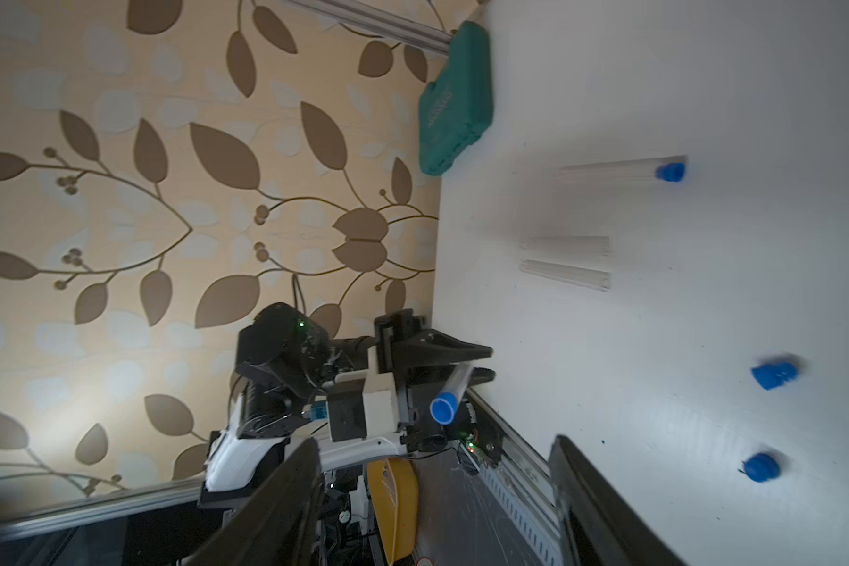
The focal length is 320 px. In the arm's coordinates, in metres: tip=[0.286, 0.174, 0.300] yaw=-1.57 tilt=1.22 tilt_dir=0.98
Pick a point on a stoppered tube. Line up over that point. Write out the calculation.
Stoppered tube: at (619, 171)
Going straight down, the gripper lands at: (831, 378)
Offset right in the picture ≈ -0.135 m
Offset up in the picture ≈ 0.183 m
Picture right, in the arm's axes = (cos(yaw), sin(yaw)) = (cos(-1.57), sin(-1.57)) = (0.001, -1.000)
Picture up, in the arm's axes = (-sin(yaw), cos(yaw)) = (1.000, 0.001)
Move = offset right × picture right + offset up × picture up = -0.135 × (0.001, -1.000) + 0.183 × (1.000, 0.001) = (0.183, 0.135) m
Goal = tip + move = (0.286, 0.174) + (0.183, 0.135) = (0.469, 0.309) m
Distance to move = √(0.183² + 0.135²) = 0.227 m
Lined up to begin with (within 0.02 m)? 0.227 ≥ 0.02, so no
